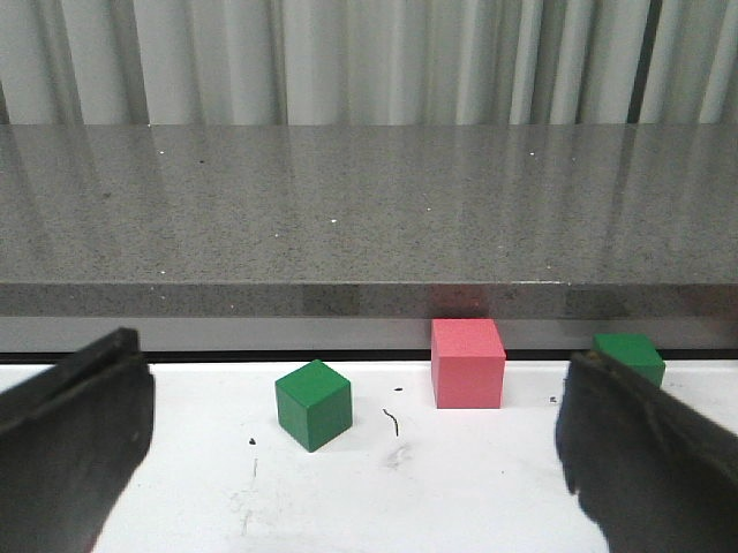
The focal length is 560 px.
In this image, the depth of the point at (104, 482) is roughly 8cm.
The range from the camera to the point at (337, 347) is 59cm.
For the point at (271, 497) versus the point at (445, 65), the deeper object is the point at (445, 65).
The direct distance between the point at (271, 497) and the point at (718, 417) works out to 40cm.
